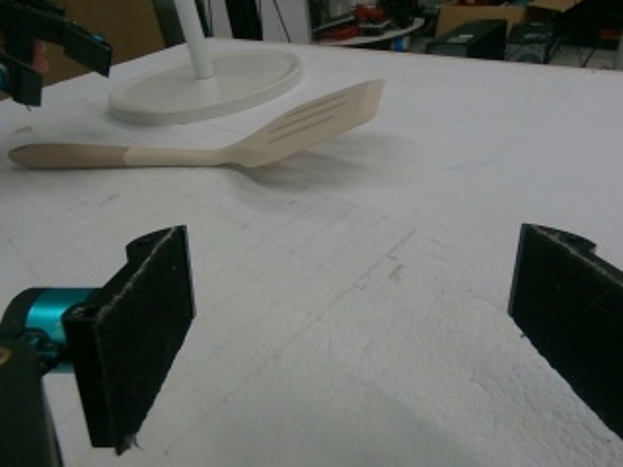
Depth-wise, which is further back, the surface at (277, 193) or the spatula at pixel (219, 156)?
The spatula at pixel (219, 156) is more distant.
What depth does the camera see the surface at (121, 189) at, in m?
Its depth is about 0.285 m.
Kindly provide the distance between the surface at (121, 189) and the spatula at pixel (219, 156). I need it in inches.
Roughly 2.7 in.
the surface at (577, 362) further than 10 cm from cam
no
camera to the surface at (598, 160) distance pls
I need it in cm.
It's 22.6 cm away.
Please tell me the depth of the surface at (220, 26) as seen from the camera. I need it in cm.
I'd say 165.4 cm.
